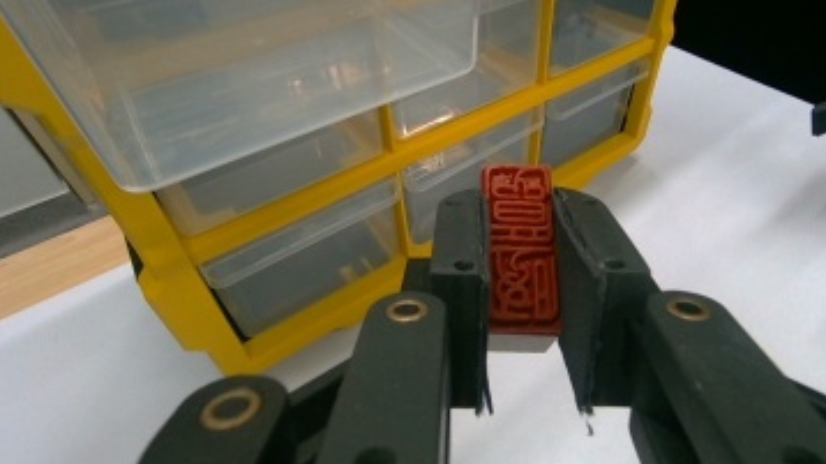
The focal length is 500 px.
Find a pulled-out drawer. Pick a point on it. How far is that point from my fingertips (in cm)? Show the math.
Where the fingertips would meet: at (507, 236), depth ≈ 11.4 cm
Pulled-out drawer: at (252, 28), depth ≈ 12.6 cm
Forward = object depth − fingertip depth = 12.6 − 11.4 = 1.2 cm
Right of the fingertips ≈ -6.3 cm
Down from the fingertips ≈ -5.2 cm
Straight-line distance = √(forward² + right² + down²) = √(1.2² + (-6.3)² + (-5.2)²) = 8.3 cm
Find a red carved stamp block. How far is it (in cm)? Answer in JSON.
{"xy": [520, 248], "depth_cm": 9.8}
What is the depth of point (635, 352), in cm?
7.5
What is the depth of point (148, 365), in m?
0.327
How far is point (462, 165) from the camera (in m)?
0.325
